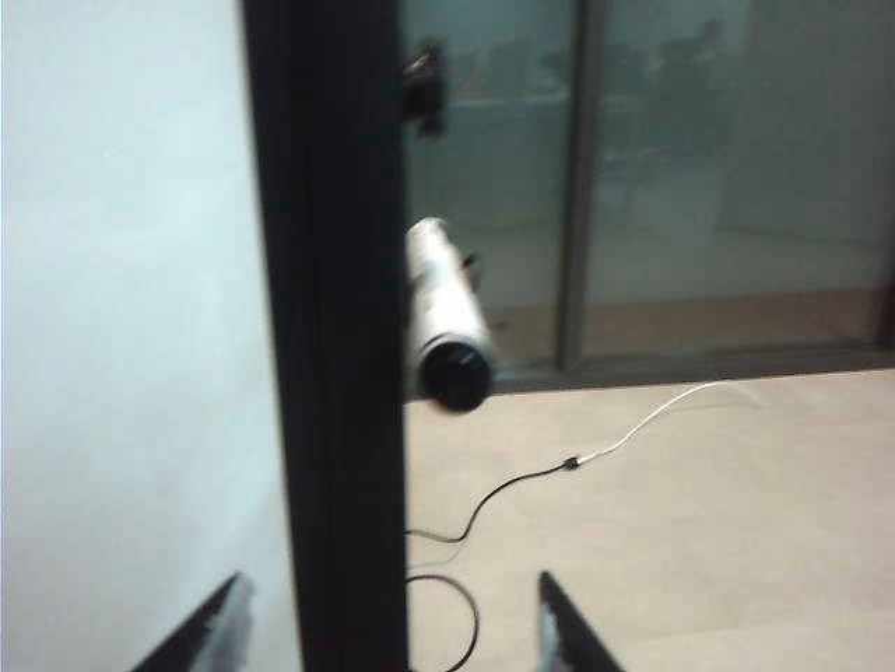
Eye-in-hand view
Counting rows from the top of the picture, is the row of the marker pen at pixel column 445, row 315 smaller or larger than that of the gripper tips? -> Smaller.
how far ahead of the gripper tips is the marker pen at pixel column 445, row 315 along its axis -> Approximately 0.06 m.
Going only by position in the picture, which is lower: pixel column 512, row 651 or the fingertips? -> Pixel column 512, row 651.
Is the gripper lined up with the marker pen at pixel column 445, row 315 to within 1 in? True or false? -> true
